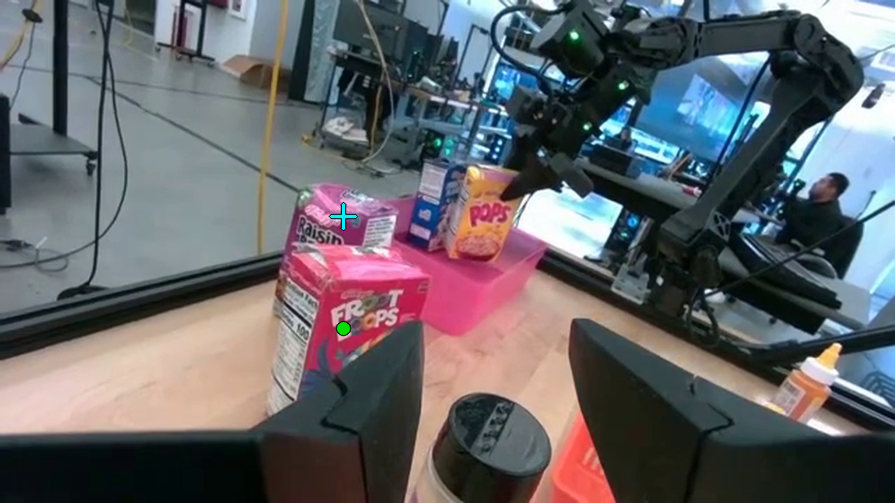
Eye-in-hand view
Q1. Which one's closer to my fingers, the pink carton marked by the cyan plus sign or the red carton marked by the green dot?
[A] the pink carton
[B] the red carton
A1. B

